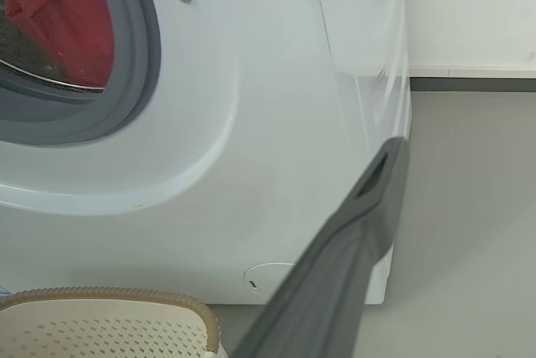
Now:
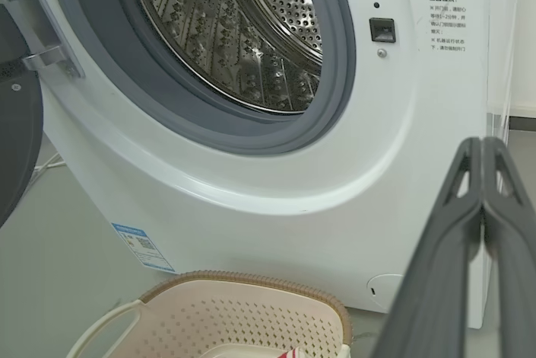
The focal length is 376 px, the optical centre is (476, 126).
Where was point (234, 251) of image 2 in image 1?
[72, 263]
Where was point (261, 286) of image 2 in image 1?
[105, 299]
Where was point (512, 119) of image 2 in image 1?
[414, 80]
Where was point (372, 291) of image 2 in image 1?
[252, 284]
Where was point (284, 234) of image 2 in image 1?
[125, 235]
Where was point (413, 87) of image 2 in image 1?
[231, 38]
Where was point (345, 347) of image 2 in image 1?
[209, 354]
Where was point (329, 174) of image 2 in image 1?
[162, 158]
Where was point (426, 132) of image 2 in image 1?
[262, 94]
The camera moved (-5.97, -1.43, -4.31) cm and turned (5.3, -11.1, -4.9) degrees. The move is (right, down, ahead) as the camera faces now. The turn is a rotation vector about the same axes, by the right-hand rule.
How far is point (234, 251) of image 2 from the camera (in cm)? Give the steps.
In image 1: (72, 263)
Lens distortion: too large to triangulate
Estimated depth ≈ 55.4 cm
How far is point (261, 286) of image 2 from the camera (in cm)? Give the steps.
In image 1: (105, 299)
Lens distortion: too large to triangulate
Estimated depth ≈ 49.8 cm
